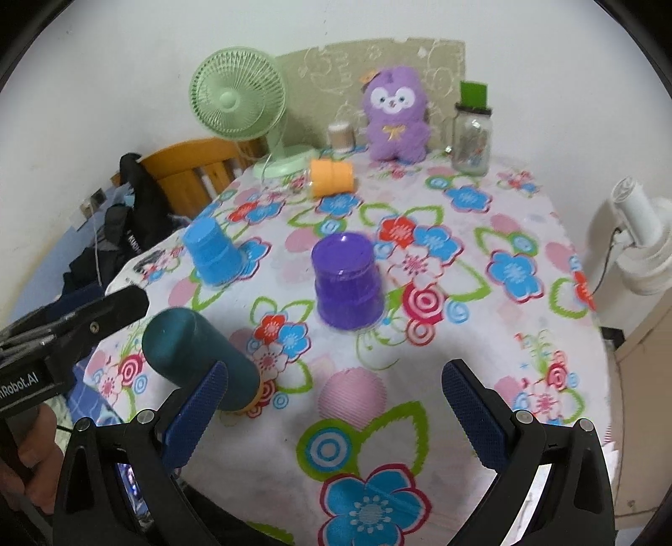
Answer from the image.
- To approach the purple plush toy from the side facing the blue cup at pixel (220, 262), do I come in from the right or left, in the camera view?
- left
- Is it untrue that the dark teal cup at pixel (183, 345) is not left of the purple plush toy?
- yes
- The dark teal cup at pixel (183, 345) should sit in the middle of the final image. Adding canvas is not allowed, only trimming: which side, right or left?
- right
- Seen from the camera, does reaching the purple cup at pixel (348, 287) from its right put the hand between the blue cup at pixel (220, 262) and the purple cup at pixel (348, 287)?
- no
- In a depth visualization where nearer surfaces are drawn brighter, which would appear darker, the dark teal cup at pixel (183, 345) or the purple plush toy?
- the purple plush toy
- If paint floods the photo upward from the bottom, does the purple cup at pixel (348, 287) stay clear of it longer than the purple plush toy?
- no
